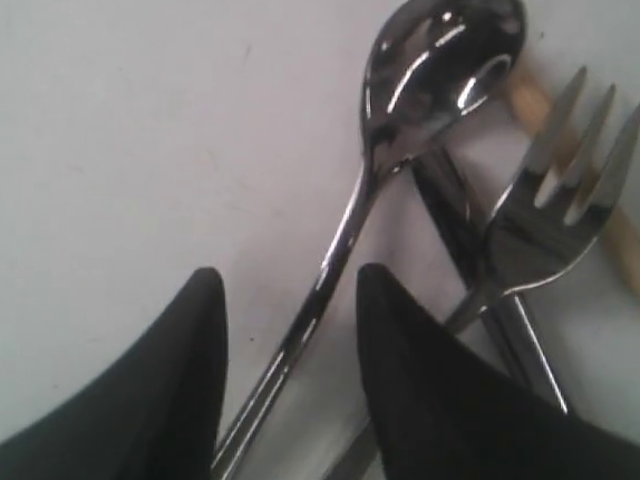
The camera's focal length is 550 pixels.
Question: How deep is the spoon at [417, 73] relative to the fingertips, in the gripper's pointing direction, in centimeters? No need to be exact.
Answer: Approximately 3 cm

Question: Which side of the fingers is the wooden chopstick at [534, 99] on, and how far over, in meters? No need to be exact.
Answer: 0.06 m right

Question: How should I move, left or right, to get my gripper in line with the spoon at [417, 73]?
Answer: Right

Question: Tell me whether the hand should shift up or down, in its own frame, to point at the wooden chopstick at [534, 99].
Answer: Up

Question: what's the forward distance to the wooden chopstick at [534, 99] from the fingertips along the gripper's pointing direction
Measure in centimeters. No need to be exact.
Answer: Approximately 3 cm

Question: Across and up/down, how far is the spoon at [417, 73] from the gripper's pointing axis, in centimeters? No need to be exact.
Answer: 3 cm right / 5 cm up

